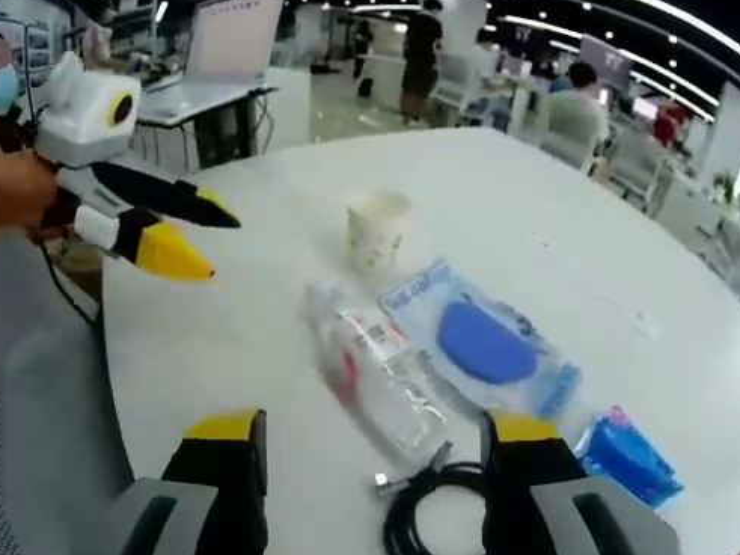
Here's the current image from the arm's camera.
width check, the cup located at column 382, row 226 vs 3 cm: is it wider
(Y/N)
Answer: Y
What length does the cup located at column 382, row 226 have? Reply in plain English.
Answer: Estimated 9.2 cm.
How much distance lies between the small blue packet located at column 615, row 450 and the cup located at column 382, row 226, point to point? Reply in plain English.
Answer: Approximately 31.5 cm.
The small blue packet located at column 615, row 450 — depth? Reply in plain English.
Answer: Approximately 18.5 cm.
Please tell me the depth of the cup located at column 382, row 226 as seen from the camera. Reply in plain English.
Answer: Somewhere near 31.8 cm.
